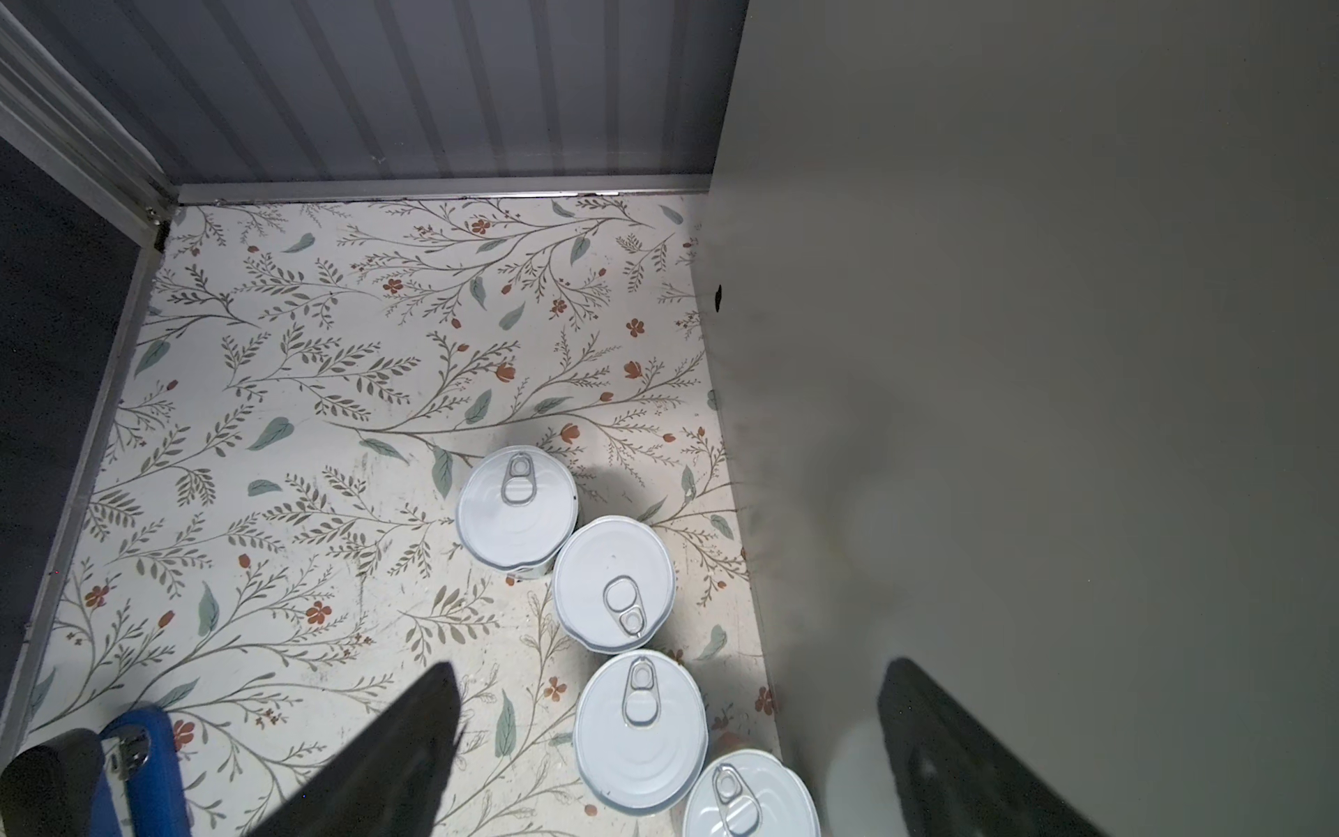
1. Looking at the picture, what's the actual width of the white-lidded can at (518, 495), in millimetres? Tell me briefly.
The white-lidded can at (518, 495) measures 72 millimetres across.
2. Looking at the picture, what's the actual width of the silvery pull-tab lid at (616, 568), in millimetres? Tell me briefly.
The silvery pull-tab lid at (616, 568) measures 75 millimetres across.
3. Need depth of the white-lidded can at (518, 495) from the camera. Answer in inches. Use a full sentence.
The white-lidded can at (518, 495) has a depth from the camera of 11.8 inches.
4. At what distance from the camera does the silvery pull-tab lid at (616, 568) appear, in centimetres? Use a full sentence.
The silvery pull-tab lid at (616, 568) lies at roughly 29.0 centimetres from the camera.
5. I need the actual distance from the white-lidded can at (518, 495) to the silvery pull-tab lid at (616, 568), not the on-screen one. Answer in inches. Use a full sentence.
A straight line from the white-lidded can at (518, 495) to the silvery pull-tab lid at (616, 568) would be 3.0 inches long.
